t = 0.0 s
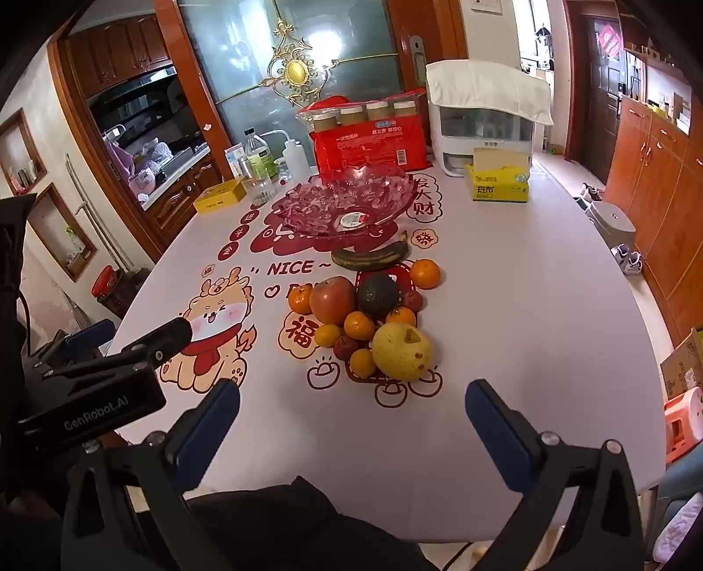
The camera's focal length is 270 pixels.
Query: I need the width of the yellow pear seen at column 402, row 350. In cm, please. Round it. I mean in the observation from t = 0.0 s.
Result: 7 cm
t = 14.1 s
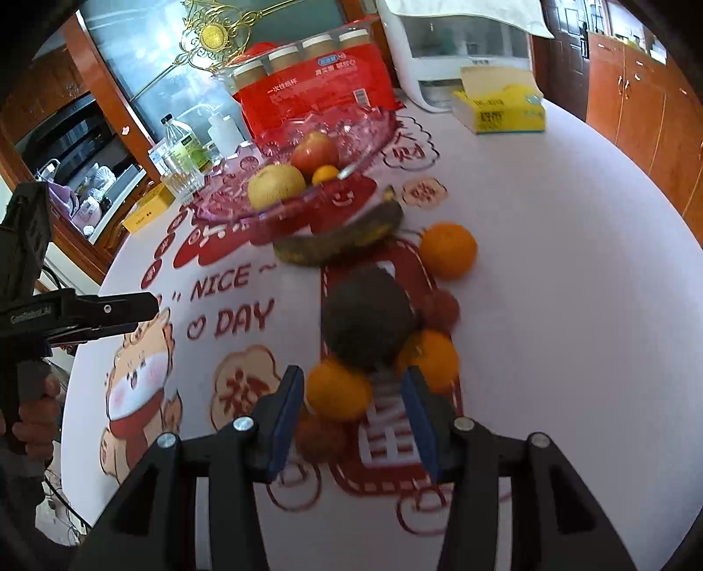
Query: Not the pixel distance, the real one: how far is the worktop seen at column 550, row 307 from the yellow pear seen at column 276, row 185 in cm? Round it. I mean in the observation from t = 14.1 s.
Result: 28 cm
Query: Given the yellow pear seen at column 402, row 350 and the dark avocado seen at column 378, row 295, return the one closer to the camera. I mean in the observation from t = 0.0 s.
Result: the yellow pear
